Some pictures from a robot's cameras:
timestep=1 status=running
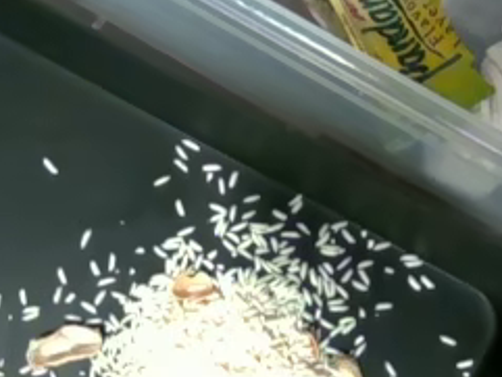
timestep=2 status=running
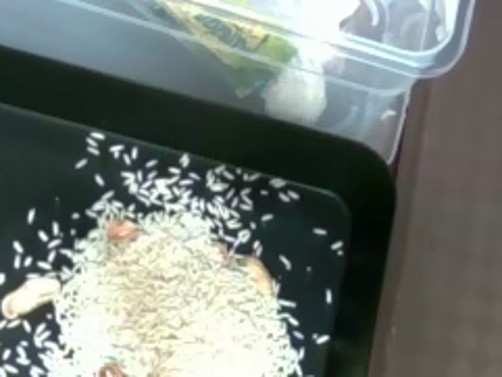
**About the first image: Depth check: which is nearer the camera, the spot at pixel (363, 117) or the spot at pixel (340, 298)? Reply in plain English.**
Of the spot at pixel (363, 117) and the spot at pixel (340, 298), nearest the camera position is the spot at pixel (363, 117).

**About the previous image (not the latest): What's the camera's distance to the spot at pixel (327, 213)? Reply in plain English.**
The spot at pixel (327, 213) is at a depth of 25.9cm.

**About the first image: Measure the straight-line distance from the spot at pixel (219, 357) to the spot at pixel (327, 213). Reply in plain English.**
From the spot at pixel (219, 357) to the spot at pixel (327, 213) it is 6.8cm.

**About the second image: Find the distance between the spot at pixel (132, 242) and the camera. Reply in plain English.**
From the lens, the spot at pixel (132, 242) is about 32.6cm away.

